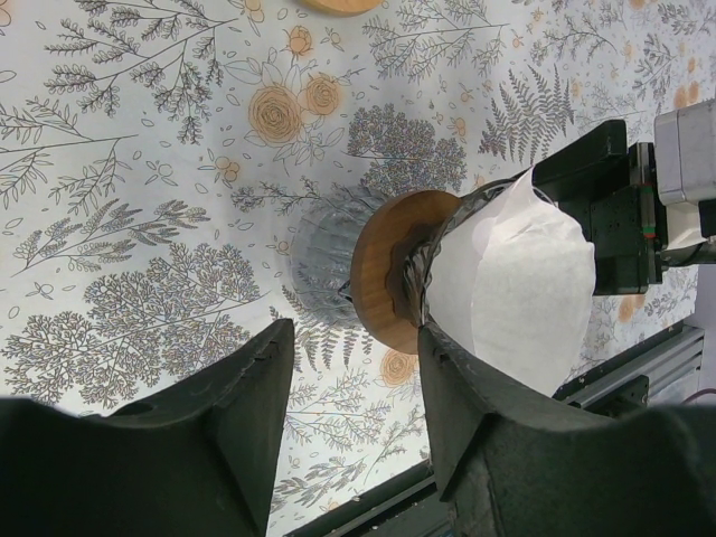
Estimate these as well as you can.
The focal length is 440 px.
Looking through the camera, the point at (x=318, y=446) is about 36.9 centimetres away.
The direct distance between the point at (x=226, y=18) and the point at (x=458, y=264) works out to 23.0 centimetres.
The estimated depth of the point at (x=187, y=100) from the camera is 27.5 centimetres.
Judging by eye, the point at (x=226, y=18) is 28.0 centimetres from the camera.
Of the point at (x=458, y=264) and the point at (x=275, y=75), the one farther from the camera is the point at (x=275, y=75).
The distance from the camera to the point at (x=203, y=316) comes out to 30.1 centimetres.
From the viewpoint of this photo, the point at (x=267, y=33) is 29.5 centimetres away.
